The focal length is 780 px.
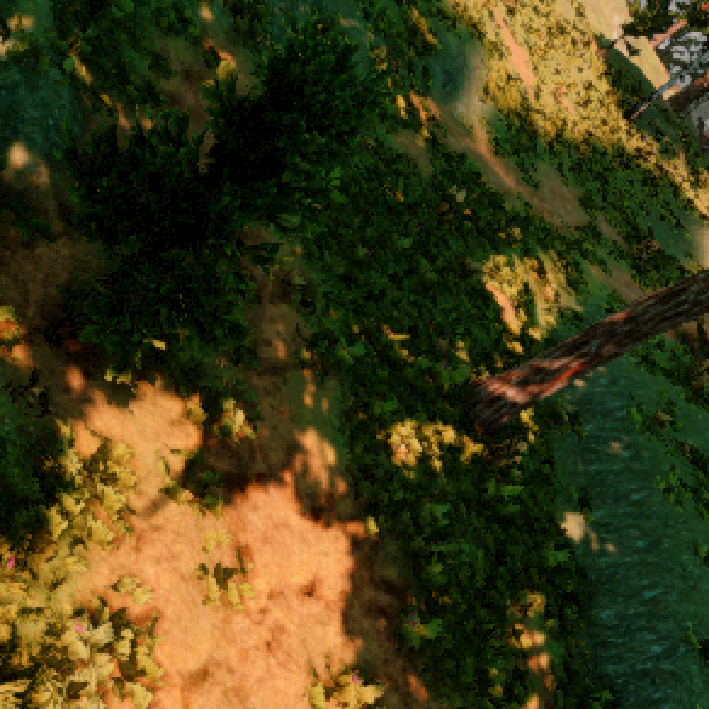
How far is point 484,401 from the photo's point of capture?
1290cm

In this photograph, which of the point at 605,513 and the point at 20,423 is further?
the point at 605,513

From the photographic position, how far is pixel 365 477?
10.3 m

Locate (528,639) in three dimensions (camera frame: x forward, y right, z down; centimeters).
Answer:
(1142, 252, 425)

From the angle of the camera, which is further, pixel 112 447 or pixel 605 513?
pixel 605 513

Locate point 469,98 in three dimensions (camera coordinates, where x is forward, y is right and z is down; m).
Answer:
(20.36, 2.56, -5.91)

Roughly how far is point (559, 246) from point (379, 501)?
11121mm

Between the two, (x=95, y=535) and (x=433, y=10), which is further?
(x=433, y=10)

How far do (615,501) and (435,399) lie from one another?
4230 mm

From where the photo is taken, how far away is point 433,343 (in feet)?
43.4

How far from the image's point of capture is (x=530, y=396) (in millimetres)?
12768

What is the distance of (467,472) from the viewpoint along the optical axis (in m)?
12.2

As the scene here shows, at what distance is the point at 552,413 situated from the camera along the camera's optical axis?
605 inches

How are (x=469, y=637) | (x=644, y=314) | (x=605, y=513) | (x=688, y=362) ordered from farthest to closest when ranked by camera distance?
(x=688, y=362)
(x=605, y=513)
(x=644, y=314)
(x=469, y=637)

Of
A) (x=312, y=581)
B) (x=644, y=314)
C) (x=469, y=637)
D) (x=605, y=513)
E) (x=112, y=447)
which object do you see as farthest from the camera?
(x=605, y=513)

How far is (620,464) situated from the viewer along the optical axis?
14808 millimetres

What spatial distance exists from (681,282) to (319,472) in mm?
5884

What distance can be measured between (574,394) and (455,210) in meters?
4.24

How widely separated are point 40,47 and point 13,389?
381 cm

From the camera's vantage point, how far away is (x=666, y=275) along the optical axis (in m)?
25.6

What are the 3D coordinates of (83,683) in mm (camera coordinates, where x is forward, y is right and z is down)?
(5349, -2040, 2485)

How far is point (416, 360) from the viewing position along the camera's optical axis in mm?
12265

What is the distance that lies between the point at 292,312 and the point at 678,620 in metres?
8.05
